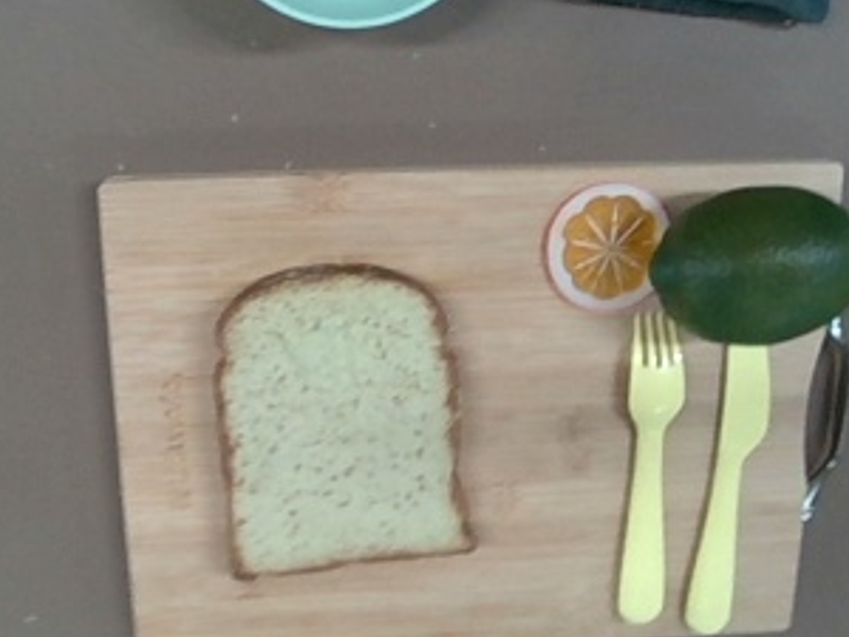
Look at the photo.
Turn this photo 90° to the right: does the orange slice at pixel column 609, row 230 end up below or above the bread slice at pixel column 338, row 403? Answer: below
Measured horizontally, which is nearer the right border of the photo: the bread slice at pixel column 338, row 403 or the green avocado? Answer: the green avocado
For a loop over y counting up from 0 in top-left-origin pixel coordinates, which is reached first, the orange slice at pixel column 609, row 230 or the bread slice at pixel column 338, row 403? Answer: the orange slice
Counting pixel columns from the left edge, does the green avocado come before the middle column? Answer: no
